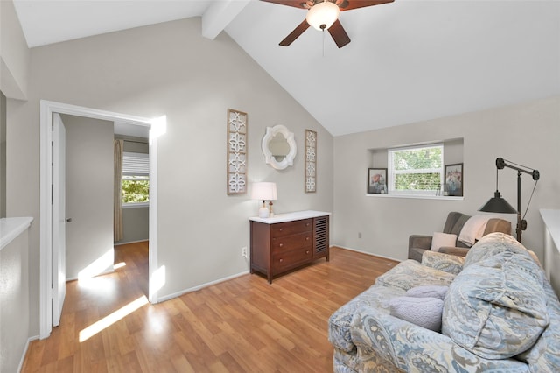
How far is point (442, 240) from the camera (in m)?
2.799
